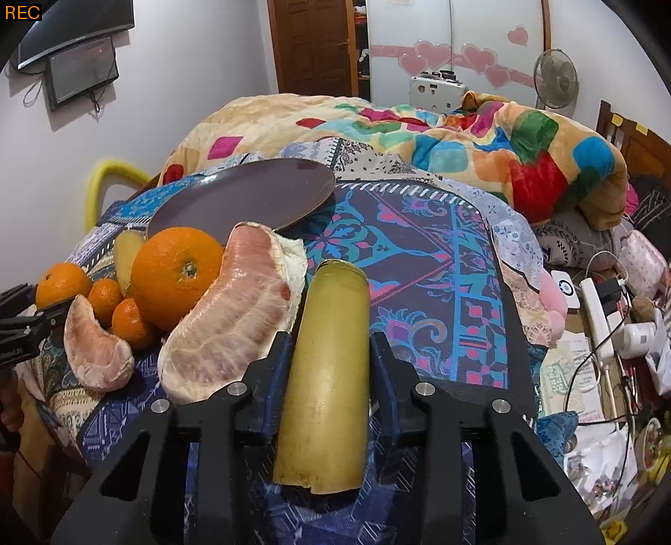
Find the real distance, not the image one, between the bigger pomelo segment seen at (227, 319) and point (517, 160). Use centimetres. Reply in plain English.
I get 60.0 cm.

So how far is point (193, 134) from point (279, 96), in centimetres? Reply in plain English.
I get 38.6 cm.

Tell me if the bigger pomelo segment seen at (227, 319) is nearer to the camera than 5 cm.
no

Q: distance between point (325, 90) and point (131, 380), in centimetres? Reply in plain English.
About 277.0 cm, straight-line.

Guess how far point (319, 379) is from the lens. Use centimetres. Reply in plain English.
About 9.0 cm from the camera.

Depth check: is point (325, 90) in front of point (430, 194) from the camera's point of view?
no

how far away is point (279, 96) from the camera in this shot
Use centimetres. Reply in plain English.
About 81.1 cm.

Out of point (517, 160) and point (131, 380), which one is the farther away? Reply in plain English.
Probably point (517, 160).

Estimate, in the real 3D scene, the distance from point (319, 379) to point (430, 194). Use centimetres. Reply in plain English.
Approximately 21.4 cm.

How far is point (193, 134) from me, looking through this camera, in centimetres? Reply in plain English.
The camera is 63.7 cm from point (193, 134).

